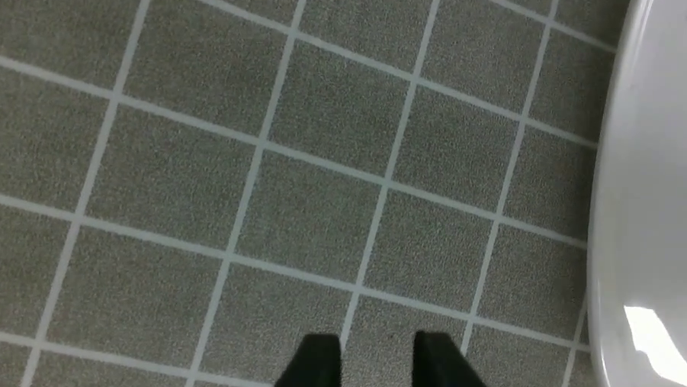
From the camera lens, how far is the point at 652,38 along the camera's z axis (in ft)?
0.889

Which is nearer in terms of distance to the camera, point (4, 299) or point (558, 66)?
point (4, 299)

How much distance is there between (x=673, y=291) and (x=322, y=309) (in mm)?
146

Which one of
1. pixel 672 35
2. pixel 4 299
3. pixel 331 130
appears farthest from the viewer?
pixel 672 35

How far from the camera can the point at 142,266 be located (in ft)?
0.704

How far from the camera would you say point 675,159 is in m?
0.277

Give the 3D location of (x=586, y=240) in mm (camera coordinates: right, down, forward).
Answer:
(95, 19, 269)

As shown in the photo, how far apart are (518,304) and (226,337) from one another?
0.361 feet

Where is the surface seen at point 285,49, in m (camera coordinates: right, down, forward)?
(-0.019, -0.048, 0.231)

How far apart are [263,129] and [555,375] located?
14.6 cm

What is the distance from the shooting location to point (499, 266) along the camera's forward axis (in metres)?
0.257

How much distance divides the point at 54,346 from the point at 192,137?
75 mm

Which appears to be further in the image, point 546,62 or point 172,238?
point 546,62

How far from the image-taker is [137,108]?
0.215 meters

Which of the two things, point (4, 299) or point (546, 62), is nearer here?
point (4, 299)

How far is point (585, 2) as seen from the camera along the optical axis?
0.270m

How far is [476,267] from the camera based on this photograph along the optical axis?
25.4 cm

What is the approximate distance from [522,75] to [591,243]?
0.222 ft

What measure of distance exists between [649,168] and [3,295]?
0.234 meters

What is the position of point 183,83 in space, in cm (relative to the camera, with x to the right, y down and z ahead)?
(-5.1, -3.5, 22.0)

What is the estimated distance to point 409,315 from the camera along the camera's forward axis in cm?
24.5

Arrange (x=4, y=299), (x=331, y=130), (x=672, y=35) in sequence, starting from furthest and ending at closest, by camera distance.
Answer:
(x=672, y=35) → (x=331, y=130) → (x=4, y=299)

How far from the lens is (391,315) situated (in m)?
0.242
